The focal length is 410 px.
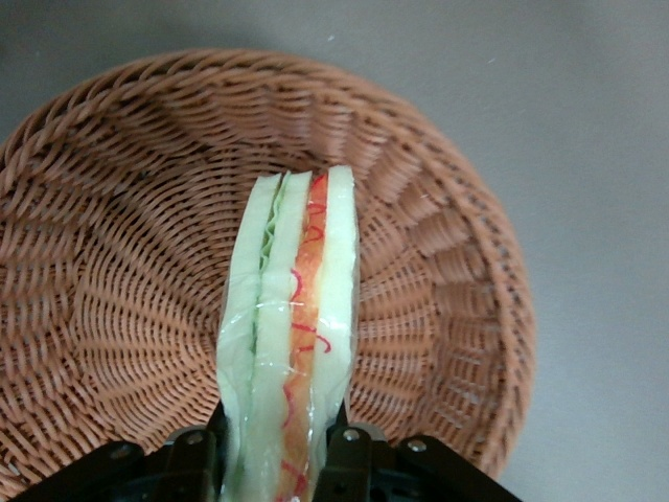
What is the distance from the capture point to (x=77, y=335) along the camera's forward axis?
240 mm

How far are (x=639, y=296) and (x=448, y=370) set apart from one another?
13.5 cm

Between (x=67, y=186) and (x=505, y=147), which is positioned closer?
(x=67, y=186)

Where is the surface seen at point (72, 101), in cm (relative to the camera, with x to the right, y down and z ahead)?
(-11.6, -6.8, 17.7)

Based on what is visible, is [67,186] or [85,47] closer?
[67,186]

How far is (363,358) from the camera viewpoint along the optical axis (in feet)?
0.782

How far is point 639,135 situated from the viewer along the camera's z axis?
9.53 inches

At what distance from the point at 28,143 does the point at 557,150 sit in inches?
10.89

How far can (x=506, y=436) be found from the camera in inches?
8.13

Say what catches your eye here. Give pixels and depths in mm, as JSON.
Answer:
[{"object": "basket", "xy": [439, 263], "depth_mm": 226}, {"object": "sandwich", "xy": [294, 346], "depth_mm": 134}]

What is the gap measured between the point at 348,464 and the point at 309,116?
0.505 feet

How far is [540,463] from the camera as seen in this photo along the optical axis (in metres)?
0.273

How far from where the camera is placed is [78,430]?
0.775 feet

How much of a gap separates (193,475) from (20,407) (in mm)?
189

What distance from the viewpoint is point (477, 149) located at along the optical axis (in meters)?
0.241

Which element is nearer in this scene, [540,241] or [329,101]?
[329,101]

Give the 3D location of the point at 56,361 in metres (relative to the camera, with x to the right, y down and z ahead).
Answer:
(-0.162, 0.061, 0.233)

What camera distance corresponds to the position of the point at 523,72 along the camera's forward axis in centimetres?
23.5
